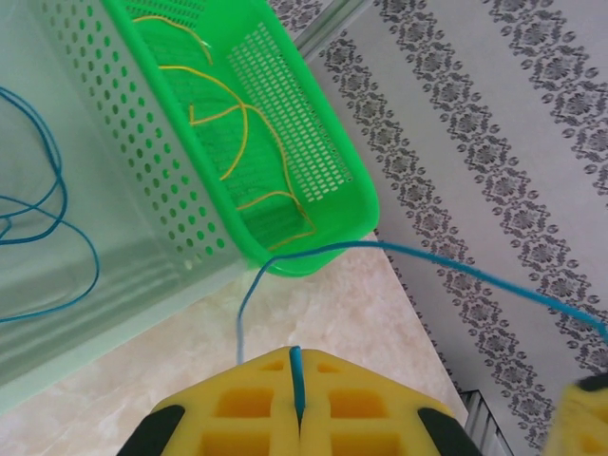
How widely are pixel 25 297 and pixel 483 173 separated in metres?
0.621

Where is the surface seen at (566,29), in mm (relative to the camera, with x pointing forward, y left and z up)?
(515, -374, 280)

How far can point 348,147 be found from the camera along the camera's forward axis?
0.482m

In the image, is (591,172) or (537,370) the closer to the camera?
(591,172)

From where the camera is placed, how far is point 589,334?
56.4 cm

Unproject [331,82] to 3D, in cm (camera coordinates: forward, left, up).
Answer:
(72.9, -6.5, 29.1)

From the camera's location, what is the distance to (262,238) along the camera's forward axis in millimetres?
433

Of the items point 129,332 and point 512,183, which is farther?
point 512,183

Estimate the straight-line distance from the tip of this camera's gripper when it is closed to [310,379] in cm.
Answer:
2.0

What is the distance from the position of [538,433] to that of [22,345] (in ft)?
2.486

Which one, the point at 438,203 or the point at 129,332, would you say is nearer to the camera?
the point at 129,332

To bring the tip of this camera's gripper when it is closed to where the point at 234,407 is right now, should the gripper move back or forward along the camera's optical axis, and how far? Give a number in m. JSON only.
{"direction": "back", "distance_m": 0.020}

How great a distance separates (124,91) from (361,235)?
10.43 inches

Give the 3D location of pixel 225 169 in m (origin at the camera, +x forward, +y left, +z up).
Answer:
(0.437, 0.084, 0.072)

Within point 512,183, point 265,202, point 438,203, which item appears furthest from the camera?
point 438,203

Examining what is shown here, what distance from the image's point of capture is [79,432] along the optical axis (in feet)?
0.780

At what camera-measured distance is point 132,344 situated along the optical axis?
11.22 inches

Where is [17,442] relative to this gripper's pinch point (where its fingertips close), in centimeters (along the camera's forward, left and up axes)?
(12.2, 16.4, -8.9)

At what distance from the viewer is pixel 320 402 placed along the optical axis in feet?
0.220

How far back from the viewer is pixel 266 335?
0.383m

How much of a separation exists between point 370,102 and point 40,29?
0.516 meters

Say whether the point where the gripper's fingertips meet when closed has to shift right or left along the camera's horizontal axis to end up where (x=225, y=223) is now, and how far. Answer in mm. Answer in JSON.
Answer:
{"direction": "left", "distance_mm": 55}

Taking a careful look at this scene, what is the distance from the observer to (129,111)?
12.20 inches

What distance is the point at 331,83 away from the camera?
2.392 ft

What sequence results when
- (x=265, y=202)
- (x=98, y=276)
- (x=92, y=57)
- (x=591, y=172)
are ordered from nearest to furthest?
(x=98, y=276)
(x=92, y=57)
(x=265, y=202)
(x=591, y=172)

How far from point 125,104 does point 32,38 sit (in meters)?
0.115

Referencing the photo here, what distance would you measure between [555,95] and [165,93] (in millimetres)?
544
